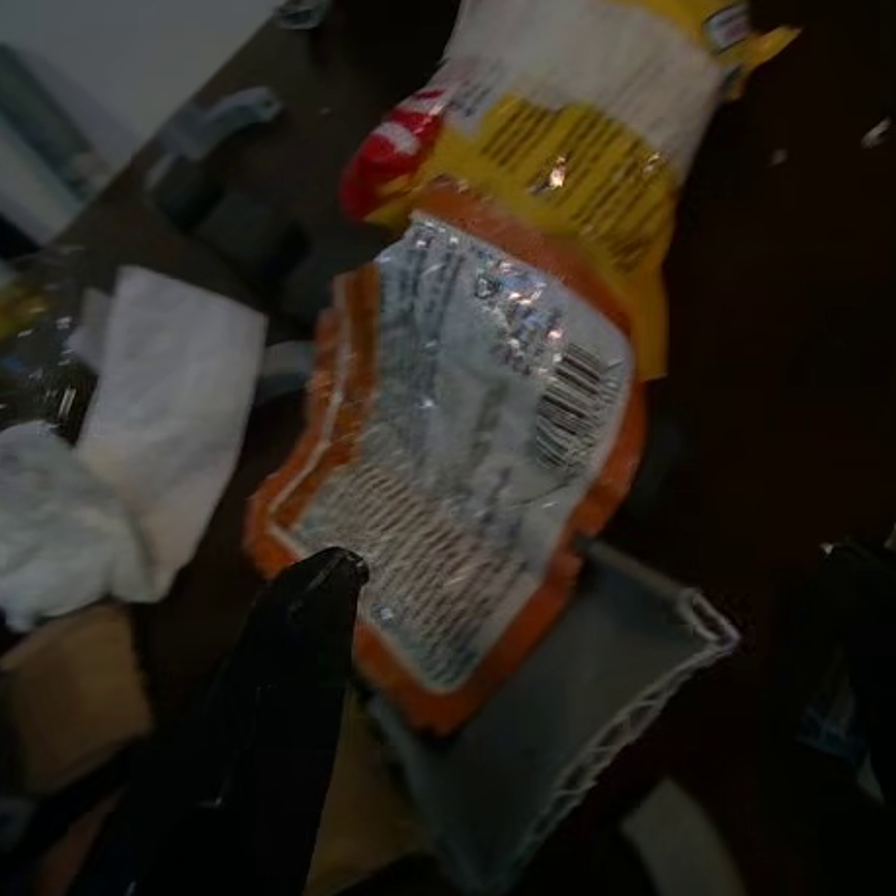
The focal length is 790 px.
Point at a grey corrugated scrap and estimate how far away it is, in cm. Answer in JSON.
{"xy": [565, 725], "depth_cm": 11.6}
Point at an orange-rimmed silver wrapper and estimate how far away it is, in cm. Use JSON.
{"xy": [469, 449], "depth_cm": 13.4}
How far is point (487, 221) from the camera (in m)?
0.128
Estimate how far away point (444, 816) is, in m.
0.120
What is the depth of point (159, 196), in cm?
24.7
